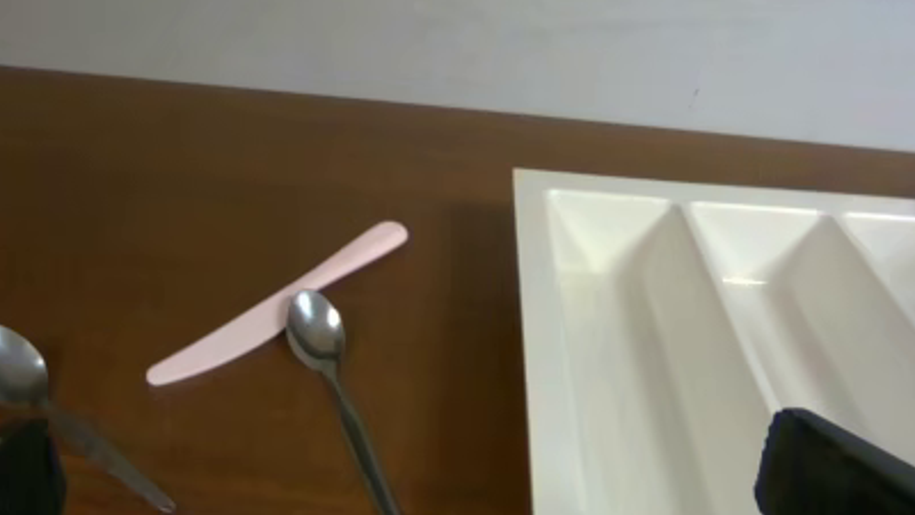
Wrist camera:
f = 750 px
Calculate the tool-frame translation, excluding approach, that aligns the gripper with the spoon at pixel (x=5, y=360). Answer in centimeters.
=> left by 18 centimeters; down by 13 centimeters
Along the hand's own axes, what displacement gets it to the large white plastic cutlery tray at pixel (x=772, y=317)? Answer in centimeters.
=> right by 19 centimeters; down by 17 centimeters; forward by 26 centimeters
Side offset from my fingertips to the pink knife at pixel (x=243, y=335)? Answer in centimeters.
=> left by 9 centimeters
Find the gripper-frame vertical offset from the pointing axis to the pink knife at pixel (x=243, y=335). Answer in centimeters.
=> down by 15 centimeters
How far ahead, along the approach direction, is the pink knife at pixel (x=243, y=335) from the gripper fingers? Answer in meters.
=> approximately 0.23 meters
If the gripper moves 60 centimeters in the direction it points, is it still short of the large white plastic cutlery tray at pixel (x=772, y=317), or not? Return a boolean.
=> false
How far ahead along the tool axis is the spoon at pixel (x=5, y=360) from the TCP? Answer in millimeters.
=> approximately 184 millimeters
